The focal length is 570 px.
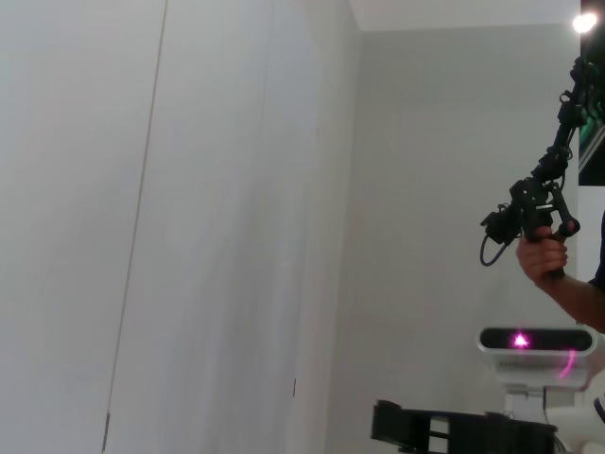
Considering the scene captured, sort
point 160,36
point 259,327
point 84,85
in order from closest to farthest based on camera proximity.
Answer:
point 84,85, point 160,36, point 259,327

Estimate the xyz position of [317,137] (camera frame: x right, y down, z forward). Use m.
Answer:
(0.054, -0.238, 1.486)

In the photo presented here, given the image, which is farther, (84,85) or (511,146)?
(511,146)

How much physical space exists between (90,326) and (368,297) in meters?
1.22

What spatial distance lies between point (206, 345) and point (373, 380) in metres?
0.92

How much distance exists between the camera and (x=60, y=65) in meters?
0.58

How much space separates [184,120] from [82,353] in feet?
1.16

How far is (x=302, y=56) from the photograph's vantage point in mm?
1341

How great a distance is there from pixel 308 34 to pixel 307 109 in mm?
174

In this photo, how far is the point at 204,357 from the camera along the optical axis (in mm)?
922

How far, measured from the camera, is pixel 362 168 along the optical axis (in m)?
1.86

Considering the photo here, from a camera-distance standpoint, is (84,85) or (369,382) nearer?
(84,85)

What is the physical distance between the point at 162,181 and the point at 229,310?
314 millimetres

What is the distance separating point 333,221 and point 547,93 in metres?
0.76

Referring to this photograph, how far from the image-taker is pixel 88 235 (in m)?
0.64

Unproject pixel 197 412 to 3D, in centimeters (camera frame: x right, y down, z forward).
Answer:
(-15.5, 28.7, 90.7)

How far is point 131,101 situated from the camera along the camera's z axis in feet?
2.30

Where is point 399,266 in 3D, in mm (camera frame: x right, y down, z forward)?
(315, 112, 1762)

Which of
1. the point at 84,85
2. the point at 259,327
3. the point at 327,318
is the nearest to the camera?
the point at 84,85

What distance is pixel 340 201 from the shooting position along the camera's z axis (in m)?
1.76

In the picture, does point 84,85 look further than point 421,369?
No

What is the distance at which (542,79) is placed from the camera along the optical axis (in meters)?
1.76

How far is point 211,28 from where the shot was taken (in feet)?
2.94
